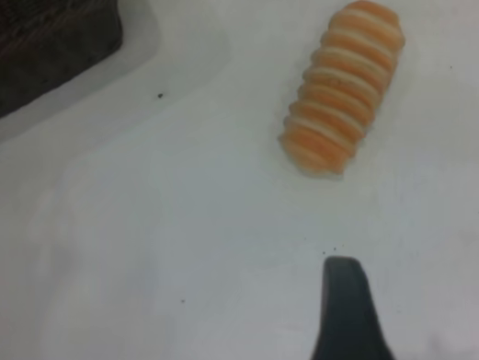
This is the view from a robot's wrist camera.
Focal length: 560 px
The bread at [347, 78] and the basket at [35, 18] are 23.1 centimetres apart.
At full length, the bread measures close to 14.8 centimetres.
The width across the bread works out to 6.2 centimetres.
